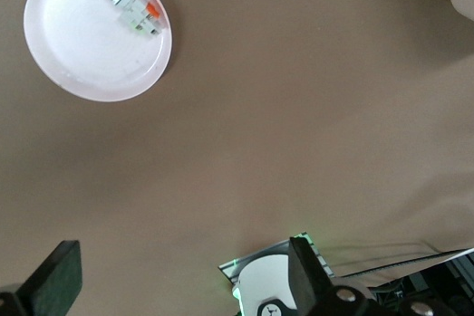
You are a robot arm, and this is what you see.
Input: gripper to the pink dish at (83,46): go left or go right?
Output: Relative to the end effector, the pink dish at (83,46) falls on the left.
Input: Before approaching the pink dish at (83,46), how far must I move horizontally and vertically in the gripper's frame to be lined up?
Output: Aligning the claw with the pink dish at (83,46) in the gripper's frame takes 15.9 cm left and 12.5 cm up.
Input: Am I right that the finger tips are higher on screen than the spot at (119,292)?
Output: Yes.
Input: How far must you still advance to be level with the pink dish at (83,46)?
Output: The forward distance from the fingertips along the tool axis to the pink dish at (83,46) is 31.7 cm.
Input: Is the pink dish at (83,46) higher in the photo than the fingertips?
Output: Yes.
